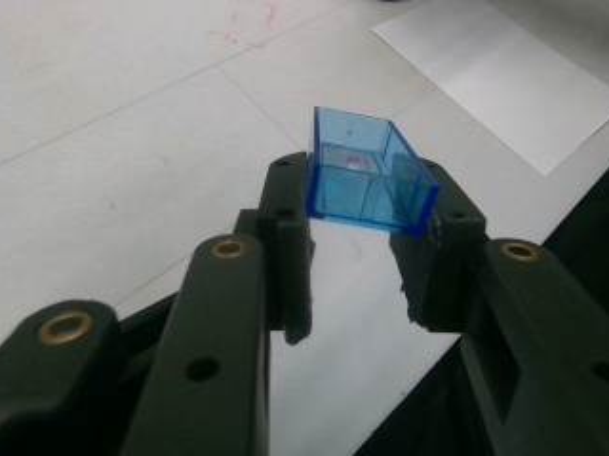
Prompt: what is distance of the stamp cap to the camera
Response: 3.5in

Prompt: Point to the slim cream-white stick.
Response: not in this picture

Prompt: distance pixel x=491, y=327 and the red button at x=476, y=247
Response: not in frame

